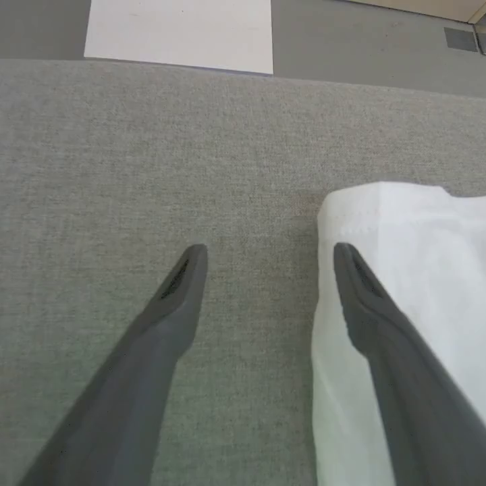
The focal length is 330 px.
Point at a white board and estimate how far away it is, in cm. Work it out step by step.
Position in the image: (187, 32)
Edge pixels: (86, 37), (271, 37)
Size in pixels = 271 − 86 = 185 px
True size ≈ 22.5 cm
Depth = focal length × true size ÷ size in pixels = 330 × 22.5 ÷ 185 = 40.1 cm
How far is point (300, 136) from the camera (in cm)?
15.5
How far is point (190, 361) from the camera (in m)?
0.121
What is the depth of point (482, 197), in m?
0.166
